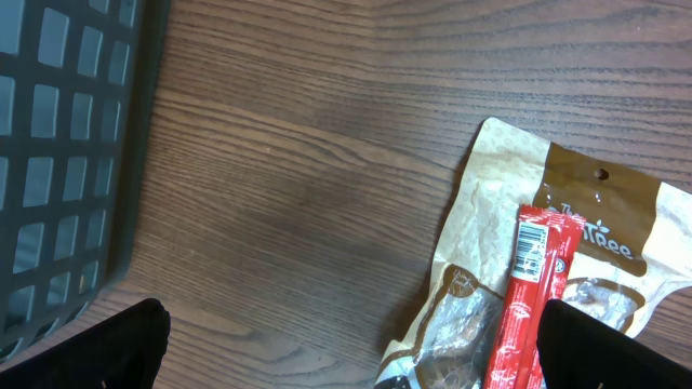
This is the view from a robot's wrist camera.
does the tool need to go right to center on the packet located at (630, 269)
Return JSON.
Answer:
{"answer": true}
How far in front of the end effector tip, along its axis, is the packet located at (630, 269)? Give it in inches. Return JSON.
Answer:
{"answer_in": 3.7}
